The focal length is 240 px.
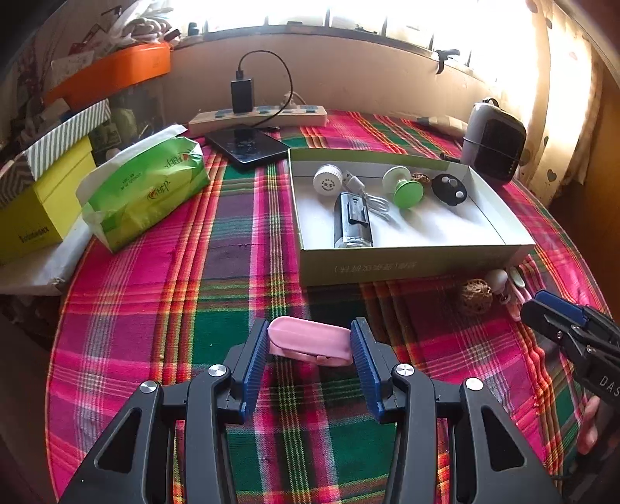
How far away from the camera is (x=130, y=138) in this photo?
12.23 inches

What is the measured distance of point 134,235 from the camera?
17.5 centimetres

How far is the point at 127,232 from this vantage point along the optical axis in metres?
0.167

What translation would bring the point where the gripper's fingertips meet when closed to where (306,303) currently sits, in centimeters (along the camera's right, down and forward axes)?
(-0.2, -0.9, 2.3)

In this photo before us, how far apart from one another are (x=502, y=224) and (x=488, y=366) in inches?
6.86

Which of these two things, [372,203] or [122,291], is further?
[372,203]

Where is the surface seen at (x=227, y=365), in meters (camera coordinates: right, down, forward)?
(-0.031, 0.038, 0.081)

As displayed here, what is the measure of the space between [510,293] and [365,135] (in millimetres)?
338

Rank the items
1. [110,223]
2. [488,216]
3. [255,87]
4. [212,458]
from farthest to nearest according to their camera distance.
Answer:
[255,87] > [488,216] > [110,223] > [212,458]

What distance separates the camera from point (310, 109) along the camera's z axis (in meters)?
0.367

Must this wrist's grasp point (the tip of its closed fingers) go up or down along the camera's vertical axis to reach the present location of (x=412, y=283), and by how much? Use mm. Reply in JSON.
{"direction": "up", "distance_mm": 20}

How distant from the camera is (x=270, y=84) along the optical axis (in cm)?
43.1

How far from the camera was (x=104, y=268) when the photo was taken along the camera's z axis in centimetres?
15.7

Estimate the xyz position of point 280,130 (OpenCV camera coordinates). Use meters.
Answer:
(-0.049, -0.225, 0.356)

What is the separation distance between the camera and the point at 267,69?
0.402 m

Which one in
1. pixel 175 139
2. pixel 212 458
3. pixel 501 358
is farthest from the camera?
pixel 175 139

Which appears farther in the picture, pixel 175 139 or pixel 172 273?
pixel 175 139

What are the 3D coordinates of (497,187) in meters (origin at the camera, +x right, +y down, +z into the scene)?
(0.330, -0.134, 0.307)

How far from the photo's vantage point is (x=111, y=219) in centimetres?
15.0

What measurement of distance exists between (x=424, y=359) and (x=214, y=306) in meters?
0.139

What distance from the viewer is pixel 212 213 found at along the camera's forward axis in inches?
8.19

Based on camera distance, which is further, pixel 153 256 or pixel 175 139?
pixel 175 139

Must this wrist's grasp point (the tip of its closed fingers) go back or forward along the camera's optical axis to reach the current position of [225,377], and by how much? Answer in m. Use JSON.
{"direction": "back", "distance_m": 0.058}

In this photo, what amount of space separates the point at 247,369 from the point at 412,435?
0.197 ft

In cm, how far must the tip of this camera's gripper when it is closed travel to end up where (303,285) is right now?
3.4

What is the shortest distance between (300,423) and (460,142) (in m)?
0.612

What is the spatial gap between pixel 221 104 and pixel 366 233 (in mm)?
510
